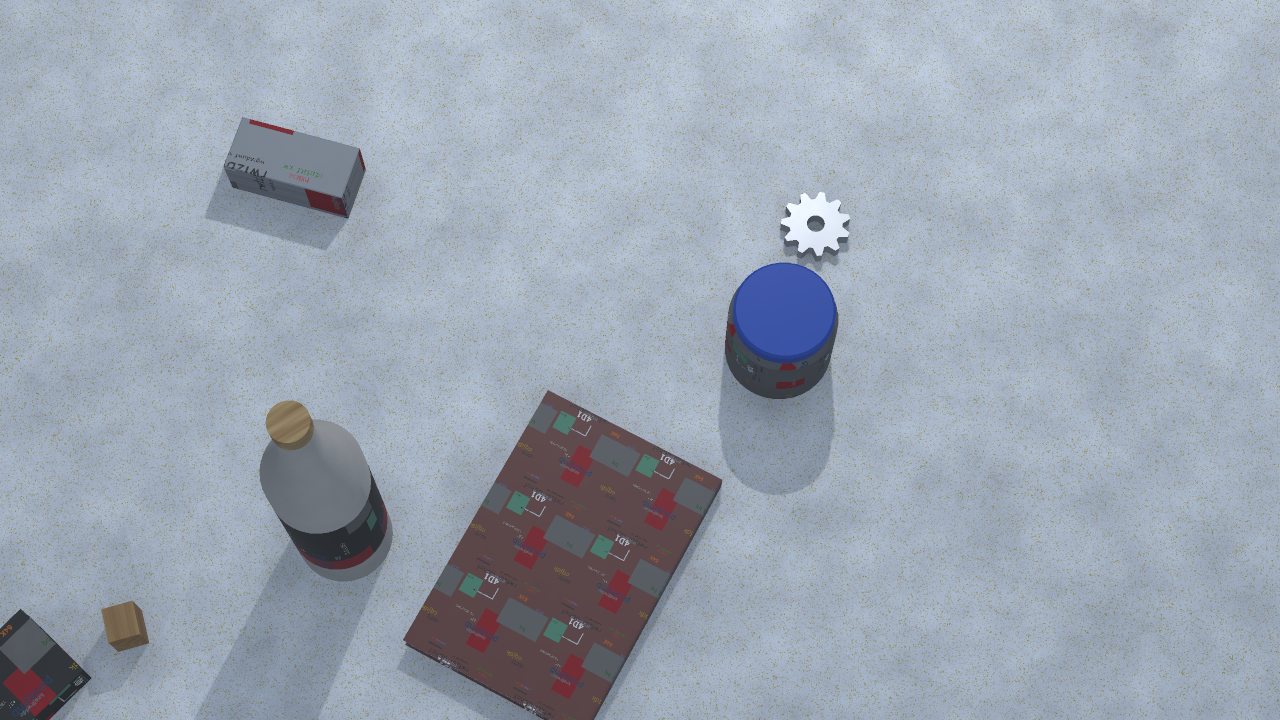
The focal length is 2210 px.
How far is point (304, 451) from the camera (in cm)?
150.4
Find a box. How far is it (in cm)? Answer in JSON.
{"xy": [295, 167], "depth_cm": 182.2}
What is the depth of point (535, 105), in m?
1.890
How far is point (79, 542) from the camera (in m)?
1.765
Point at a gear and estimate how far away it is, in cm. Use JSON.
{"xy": [812, 238], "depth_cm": 183.5}
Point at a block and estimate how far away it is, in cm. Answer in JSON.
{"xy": [125, 626], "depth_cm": 170.7}
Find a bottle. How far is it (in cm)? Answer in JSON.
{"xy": [324, 494], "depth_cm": 156.1}
